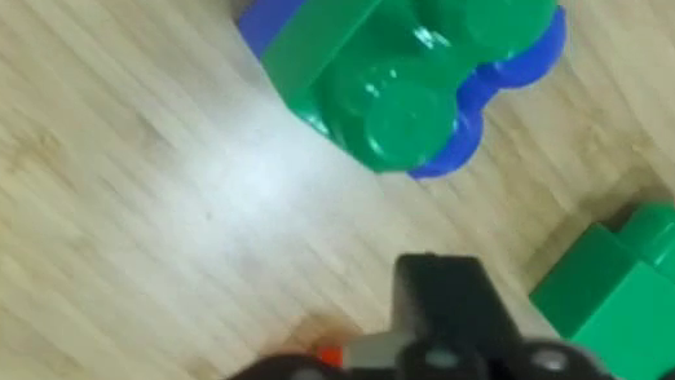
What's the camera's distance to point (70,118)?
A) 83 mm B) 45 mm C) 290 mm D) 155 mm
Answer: C) 290 mm
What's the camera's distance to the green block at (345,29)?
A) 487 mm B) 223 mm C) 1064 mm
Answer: B) 223 mm
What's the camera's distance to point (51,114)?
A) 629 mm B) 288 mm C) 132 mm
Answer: B) 288 mm
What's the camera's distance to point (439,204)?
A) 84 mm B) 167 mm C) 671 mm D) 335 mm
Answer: D) 335 mm
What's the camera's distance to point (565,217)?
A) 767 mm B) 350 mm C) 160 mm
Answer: B) 350 mm
